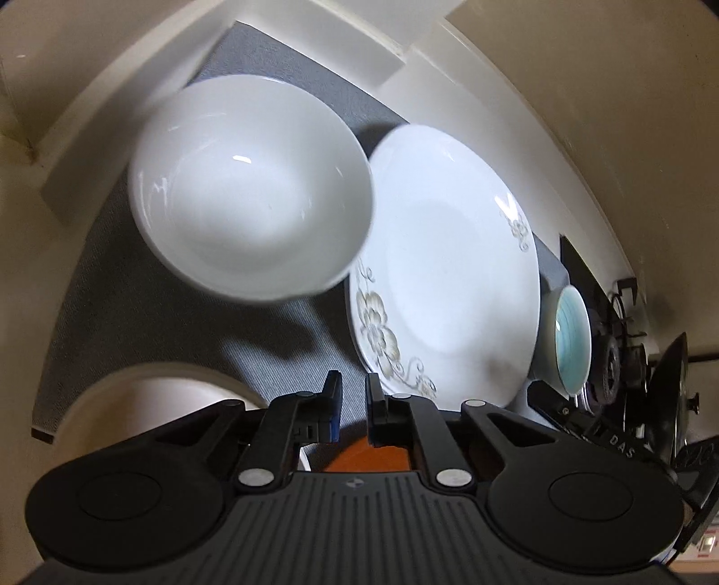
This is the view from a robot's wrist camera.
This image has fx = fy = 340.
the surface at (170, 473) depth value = 56 millimeters
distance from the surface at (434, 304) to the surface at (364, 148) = 128 millimeters
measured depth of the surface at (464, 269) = 269 millimeters
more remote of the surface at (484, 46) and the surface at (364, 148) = The surface at (484, 46)
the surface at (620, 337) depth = 586 millimeters
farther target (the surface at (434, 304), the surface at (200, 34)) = The surface at (434, 304)
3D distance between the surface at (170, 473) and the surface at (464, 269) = 257 millimeters
